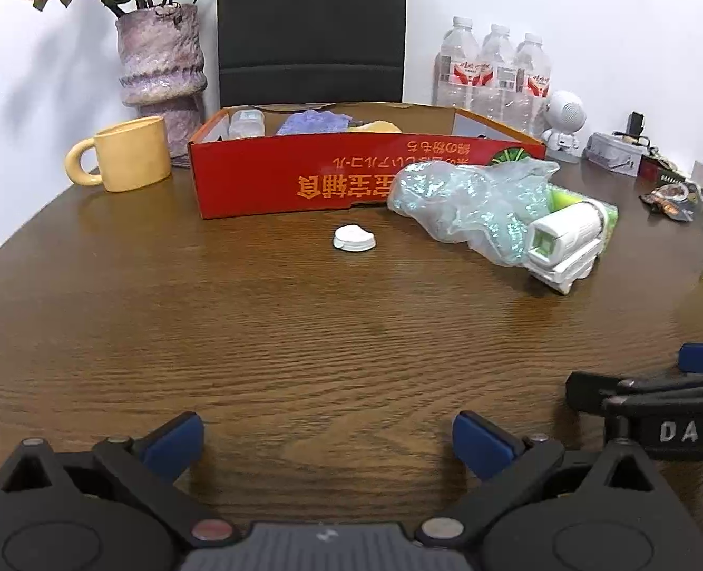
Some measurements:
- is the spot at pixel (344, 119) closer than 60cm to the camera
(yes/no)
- yes
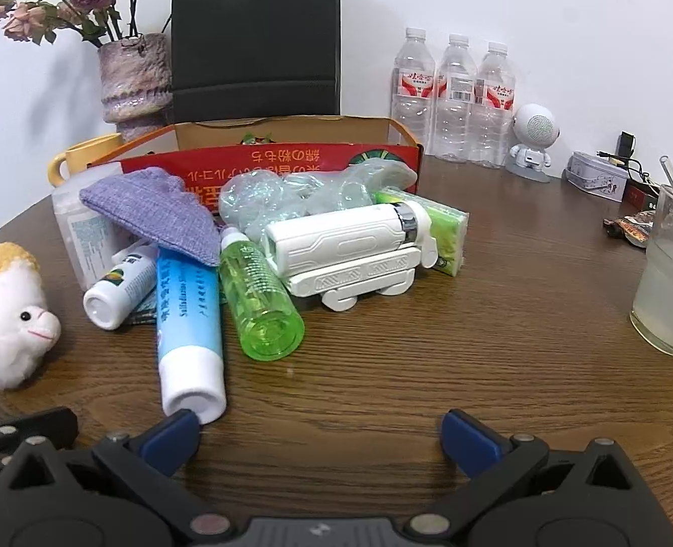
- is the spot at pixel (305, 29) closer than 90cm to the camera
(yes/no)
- yes
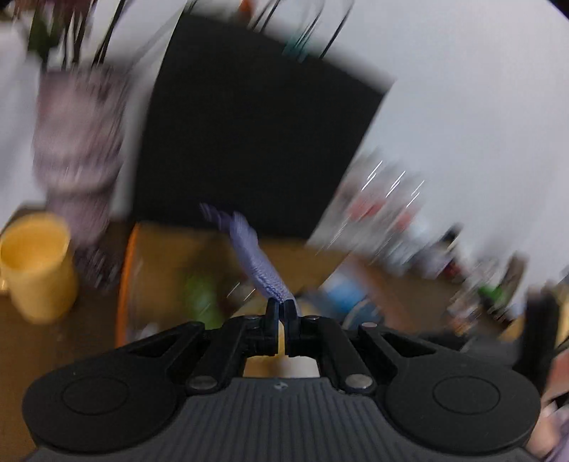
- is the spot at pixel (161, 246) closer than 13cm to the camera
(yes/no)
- no
